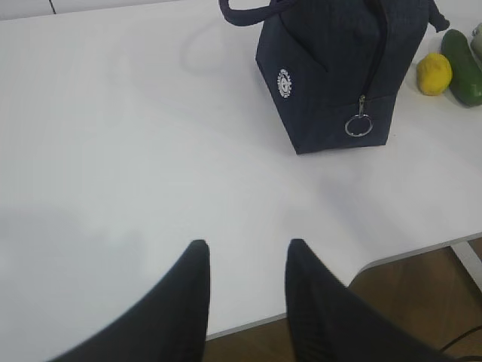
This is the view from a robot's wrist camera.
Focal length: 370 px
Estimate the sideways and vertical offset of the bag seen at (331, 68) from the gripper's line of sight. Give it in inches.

3.1 inches to the right, then 1.5 inches up.

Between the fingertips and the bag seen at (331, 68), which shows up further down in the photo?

The fingertips.

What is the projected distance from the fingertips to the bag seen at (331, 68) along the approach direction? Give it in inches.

10.1 inches.

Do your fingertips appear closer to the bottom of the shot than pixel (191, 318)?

No.

